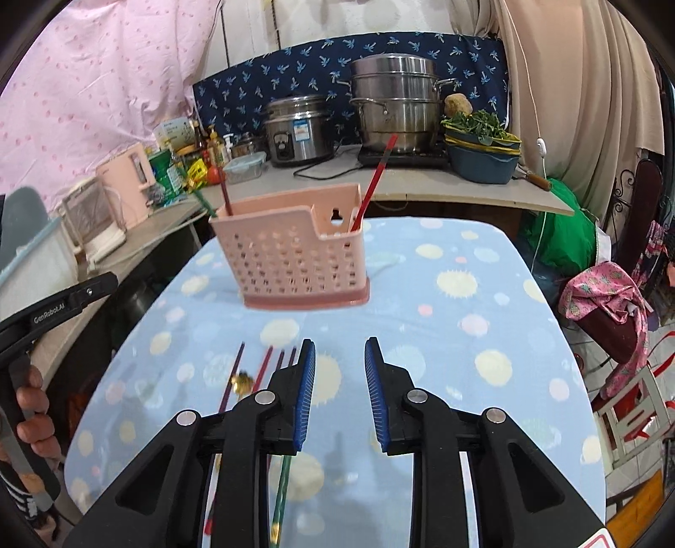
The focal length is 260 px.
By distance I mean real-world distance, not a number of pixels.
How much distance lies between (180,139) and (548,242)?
61.02 inches

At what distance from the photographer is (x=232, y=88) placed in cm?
89.8

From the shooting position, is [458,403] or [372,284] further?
[372,284]

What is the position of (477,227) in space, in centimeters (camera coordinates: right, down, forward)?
(28.6, -11.6, 48.1)

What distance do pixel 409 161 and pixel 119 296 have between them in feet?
3.06

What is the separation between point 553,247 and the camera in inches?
24.65

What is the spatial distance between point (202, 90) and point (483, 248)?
1382mm

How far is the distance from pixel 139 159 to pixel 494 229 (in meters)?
0.96

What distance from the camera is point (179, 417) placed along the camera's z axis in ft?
0.20

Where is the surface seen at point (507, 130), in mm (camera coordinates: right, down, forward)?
(665, -606, 741)

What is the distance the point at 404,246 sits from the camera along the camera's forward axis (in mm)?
445

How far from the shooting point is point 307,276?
12.75 inches

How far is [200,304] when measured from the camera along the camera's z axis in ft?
1.29

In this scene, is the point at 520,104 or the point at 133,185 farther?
the point at 520,104

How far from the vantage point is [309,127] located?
771 mm

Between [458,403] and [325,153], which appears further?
[325,153]

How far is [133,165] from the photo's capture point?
21.63 inches

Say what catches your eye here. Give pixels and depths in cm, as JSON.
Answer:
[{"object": "gold-coloured spoon", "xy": [242, 381], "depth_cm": 26.2}, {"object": "green chopstick", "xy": [282, 489], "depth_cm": 17.4}]
